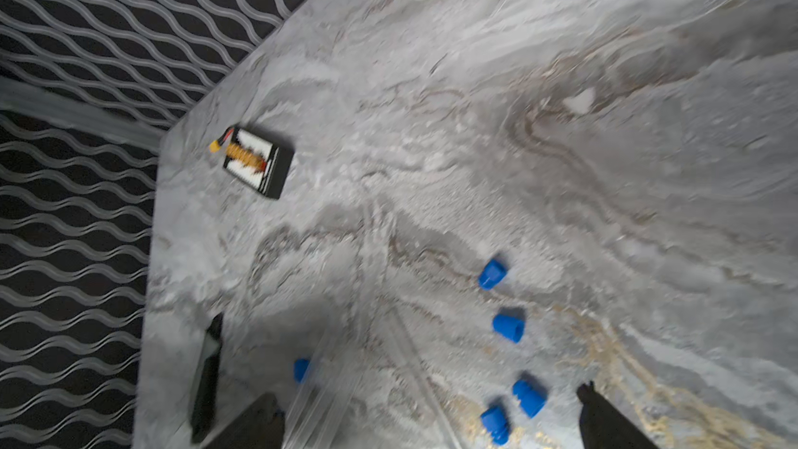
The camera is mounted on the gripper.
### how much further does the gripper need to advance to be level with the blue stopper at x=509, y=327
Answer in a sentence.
Only counting the approach direction, the blue stopper at x=509, y=327 is forward of the fingertip plane by 0.117 meters.

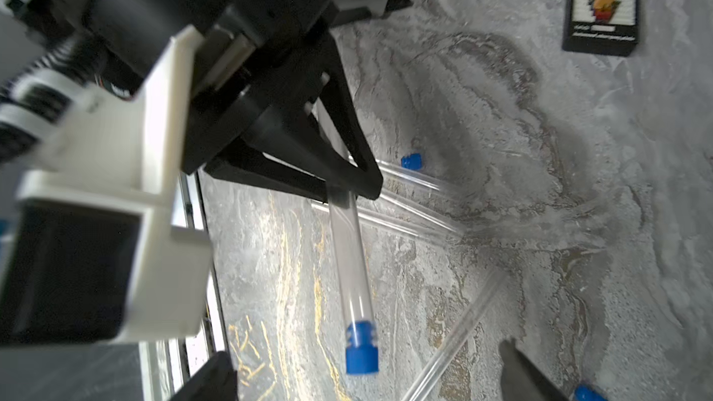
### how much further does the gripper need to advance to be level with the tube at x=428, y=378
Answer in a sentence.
Only counting the approach direction, the tube at x=428, y=378 is forward of the fingertip plane by 0.130 meters.

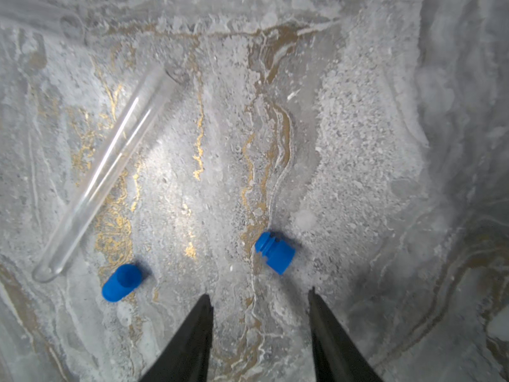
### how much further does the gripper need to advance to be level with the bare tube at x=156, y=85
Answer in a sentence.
Only counting the approach direction, the bare tube at x=156, y=85 is forward of the fingertip plane by 0.070 meters.

